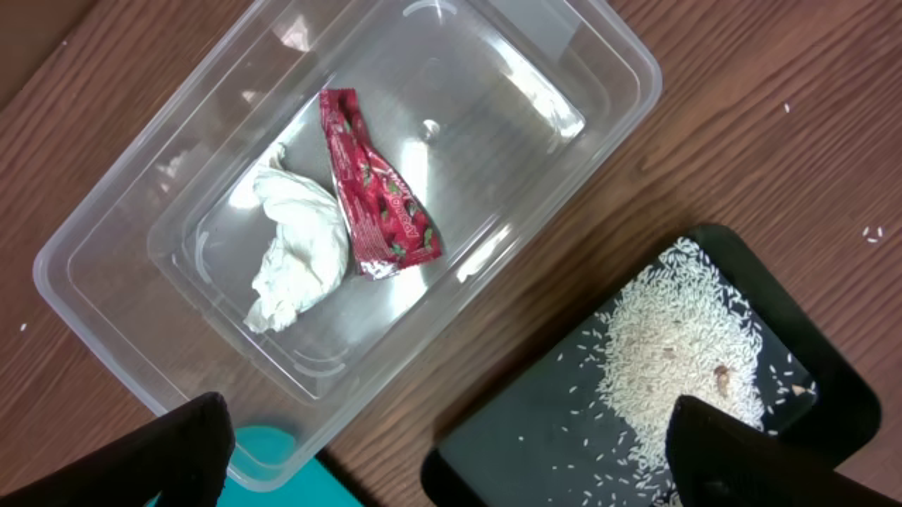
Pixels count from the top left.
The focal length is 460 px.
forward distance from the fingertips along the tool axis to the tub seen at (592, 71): 23.5 cm
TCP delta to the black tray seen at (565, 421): Right: 9.0 cm, down: 19.2 cm and forward: 19.2 cm
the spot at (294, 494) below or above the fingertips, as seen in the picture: Below
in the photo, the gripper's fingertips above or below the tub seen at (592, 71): Below
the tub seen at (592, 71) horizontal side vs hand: Right
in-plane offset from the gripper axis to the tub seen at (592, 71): Right: 9.0 cm and up: 5.6 cm
